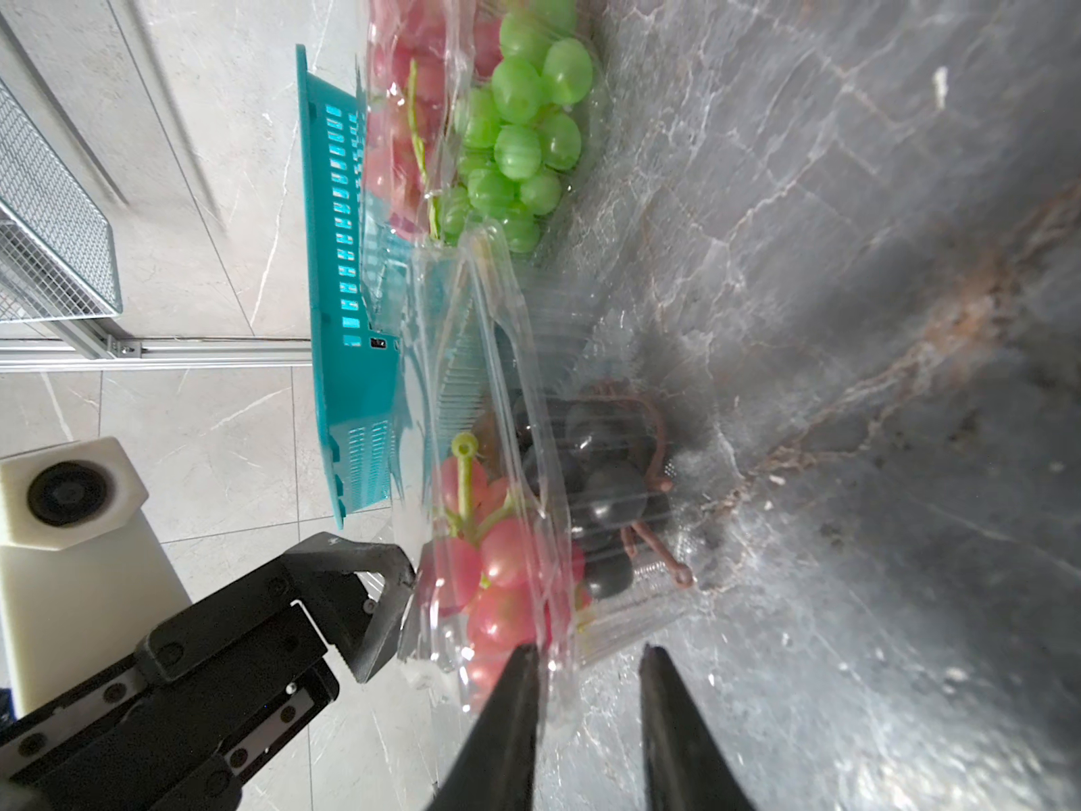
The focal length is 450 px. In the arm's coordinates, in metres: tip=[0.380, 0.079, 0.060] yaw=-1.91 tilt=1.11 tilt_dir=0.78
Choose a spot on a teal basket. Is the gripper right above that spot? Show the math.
Teal basket: pixel (356, 353)
Spot straight below the gripper: (770, 606)
Offset right in the image ≈ -0.207 m
Offset up in the image ≈ 0.068 m
Image right, in the arm's axes = (cos(yaw), sin(yaw)) = (cos(-1.91), sin(-1.91)) = (-0.333, -0.943)
Image up, in the arm's axes = (-sin(yaw), cos(yaw)) = (0.943, -0.333)
Move = offset right * image right + offset up * image up = -0.207 * (-0.333, -0.943) + 0.068 * (0.943, -0.333) = (0.133, 0.173) m
Target = tip + move = (0.380, 0.079) + (0.133, 0.173) = (0.513, 0.252) m
Length of the move = sqrt(0.133^2 + 0.173^2) = 0.218 m
Lined up (within 0.02 m)? 0.218 >= 0.02, so no
